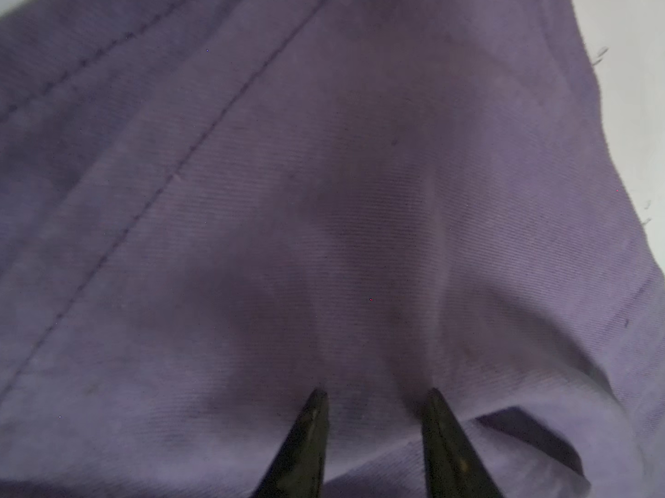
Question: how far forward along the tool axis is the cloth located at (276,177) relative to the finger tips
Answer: 0.029 meters ahead.

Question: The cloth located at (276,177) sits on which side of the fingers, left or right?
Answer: Left, as far as I can tell.

